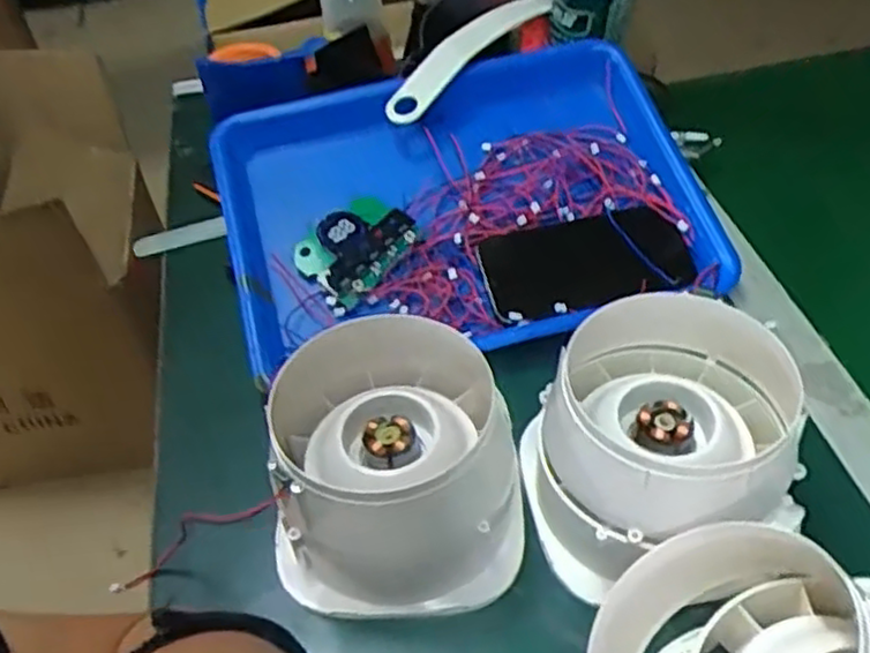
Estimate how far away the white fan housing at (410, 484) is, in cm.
42.6
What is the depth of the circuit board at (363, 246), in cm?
58.2
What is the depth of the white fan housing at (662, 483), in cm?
43.2
